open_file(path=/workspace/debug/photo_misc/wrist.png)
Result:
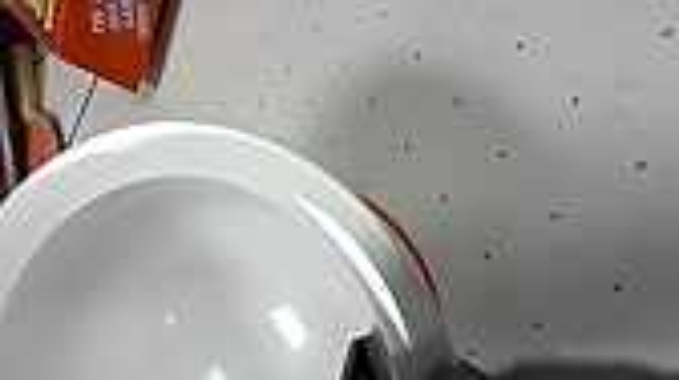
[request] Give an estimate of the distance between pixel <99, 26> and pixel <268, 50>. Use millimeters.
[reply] ~116 millimetres
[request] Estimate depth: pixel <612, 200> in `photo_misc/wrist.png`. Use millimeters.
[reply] ~102 millimetres
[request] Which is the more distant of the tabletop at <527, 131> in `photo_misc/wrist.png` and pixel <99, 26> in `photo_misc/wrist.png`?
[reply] pixel <99, 26> in `photo_misc/wrist.png`
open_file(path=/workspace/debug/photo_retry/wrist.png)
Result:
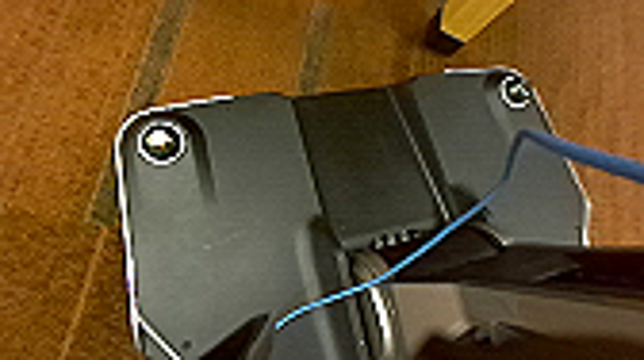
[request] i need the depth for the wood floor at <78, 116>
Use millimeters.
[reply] ~670 millimetres
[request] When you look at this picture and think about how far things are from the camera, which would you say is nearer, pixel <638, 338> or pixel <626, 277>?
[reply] pixel <638, 338>
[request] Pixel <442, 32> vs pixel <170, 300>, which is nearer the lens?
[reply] pixel <170, 300>
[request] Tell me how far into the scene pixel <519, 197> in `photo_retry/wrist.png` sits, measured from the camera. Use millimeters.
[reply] ~526 millimetres
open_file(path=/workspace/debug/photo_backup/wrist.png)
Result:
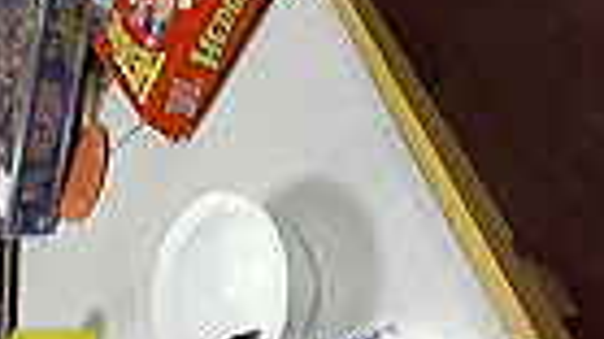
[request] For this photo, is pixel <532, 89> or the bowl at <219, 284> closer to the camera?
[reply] the bowl at <219, 284>
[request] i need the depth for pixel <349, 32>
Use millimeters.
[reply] ~333 millimetres
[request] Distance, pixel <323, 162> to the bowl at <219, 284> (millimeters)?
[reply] ~138 millimetres
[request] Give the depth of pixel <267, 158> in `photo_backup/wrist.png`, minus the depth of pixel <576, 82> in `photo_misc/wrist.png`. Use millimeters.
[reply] 261 millimetres
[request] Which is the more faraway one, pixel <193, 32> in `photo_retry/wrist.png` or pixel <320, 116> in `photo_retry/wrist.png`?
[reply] pixel <193, 32> in `photo_retry/wrist.png`
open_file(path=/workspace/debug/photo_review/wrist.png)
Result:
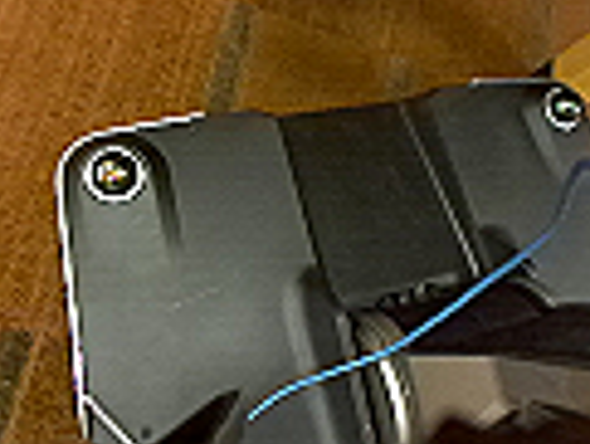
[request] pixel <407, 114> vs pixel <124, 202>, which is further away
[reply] pixel <407, 114>
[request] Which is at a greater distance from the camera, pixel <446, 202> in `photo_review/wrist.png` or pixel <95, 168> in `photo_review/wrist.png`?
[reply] pixel <446, 202> in `photo_review/wrist.png`
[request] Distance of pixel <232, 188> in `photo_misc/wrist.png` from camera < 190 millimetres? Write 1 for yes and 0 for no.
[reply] 1
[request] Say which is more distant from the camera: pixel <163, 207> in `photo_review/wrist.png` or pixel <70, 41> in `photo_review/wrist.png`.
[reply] pixel <70, 41> in `photo_review/wrist.png`
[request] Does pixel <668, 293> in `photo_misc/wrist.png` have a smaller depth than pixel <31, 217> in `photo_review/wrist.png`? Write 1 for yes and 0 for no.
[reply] 1
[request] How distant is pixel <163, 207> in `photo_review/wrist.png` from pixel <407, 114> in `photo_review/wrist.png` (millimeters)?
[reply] ~322 millimetres
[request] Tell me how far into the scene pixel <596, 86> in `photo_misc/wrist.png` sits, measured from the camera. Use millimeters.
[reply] ~104 millimetres
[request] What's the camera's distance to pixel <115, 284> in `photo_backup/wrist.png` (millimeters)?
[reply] ~488 millimetres
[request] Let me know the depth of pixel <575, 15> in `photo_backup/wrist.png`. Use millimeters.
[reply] ~898 millimetres
